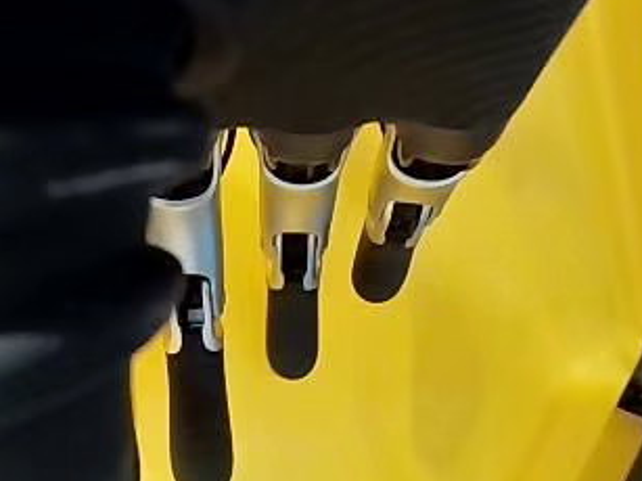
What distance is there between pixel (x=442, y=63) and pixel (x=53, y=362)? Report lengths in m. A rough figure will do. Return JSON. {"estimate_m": 0.05}
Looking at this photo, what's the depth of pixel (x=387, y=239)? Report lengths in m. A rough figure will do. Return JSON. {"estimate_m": 0.15}
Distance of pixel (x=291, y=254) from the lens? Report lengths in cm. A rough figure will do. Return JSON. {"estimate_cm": 15}
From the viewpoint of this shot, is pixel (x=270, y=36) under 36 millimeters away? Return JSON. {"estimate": false}
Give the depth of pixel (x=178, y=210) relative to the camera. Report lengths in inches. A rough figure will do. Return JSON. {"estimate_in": 5}
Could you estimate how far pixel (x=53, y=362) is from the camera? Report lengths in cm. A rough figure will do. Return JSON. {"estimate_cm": 5}
